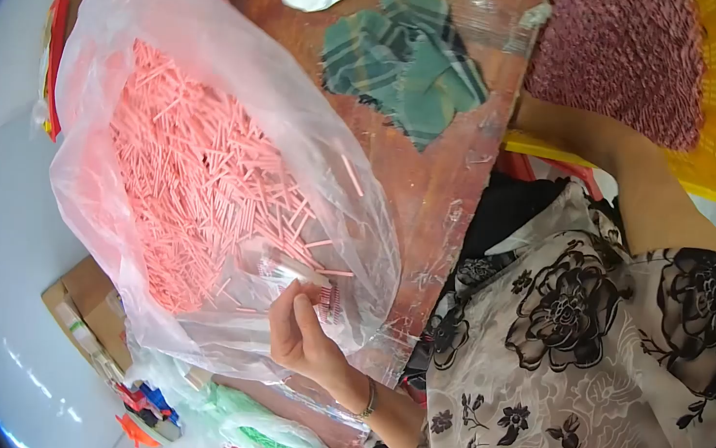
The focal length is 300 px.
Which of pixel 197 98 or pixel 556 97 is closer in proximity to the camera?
pixel 197 98

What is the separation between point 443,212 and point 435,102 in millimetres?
104

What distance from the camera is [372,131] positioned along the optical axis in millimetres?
258

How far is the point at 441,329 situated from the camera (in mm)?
331

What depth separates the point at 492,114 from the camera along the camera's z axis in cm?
20.8

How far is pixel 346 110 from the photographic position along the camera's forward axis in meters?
0.26

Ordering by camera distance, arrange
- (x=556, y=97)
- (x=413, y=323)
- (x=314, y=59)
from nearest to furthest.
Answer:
(x=314, y=59), (x=413, y=323), (x=556, y=97)

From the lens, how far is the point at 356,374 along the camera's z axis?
1.111 feet

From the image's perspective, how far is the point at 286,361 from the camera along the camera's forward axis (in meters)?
0.29

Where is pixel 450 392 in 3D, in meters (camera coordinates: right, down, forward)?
(0.087, 0.173, 0.259)

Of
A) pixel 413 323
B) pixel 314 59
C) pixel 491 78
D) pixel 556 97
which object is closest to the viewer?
pixel 491 78

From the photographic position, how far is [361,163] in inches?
10.03

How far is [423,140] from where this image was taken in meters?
0.24

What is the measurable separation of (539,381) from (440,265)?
0.515ft

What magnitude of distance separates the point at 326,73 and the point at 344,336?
0.34 meters

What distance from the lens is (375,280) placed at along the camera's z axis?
1.092 ft

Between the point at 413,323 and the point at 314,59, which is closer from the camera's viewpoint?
the point at 314,59

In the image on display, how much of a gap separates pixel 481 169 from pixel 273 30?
0.812ft

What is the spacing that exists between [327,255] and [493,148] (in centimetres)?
22.3

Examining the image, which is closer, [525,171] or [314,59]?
[314,59]

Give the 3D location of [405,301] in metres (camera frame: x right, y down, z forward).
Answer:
(0.053, 0.091, 0.339)

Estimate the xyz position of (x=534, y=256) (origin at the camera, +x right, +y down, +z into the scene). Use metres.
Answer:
(0.180, 0.036, 0.269)

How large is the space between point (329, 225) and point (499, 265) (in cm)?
20.8
